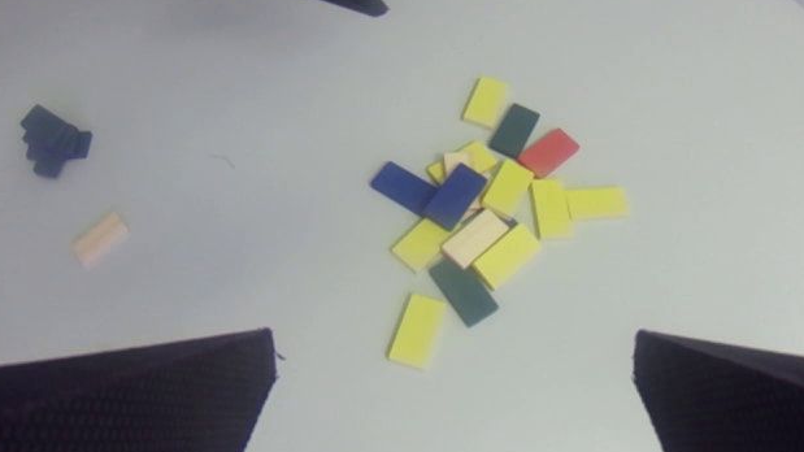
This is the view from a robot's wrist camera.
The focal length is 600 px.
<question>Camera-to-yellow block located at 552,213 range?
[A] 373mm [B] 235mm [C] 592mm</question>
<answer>[A]</answer>
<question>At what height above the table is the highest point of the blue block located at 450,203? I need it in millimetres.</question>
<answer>15mm</answer>
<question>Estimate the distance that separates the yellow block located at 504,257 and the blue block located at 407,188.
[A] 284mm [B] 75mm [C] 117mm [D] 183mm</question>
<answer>[B]</answer>
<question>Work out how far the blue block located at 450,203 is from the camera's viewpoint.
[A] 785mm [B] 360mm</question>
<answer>[B]</answer>
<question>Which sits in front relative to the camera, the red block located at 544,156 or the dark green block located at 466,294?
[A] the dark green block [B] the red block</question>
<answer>[A]</answer>
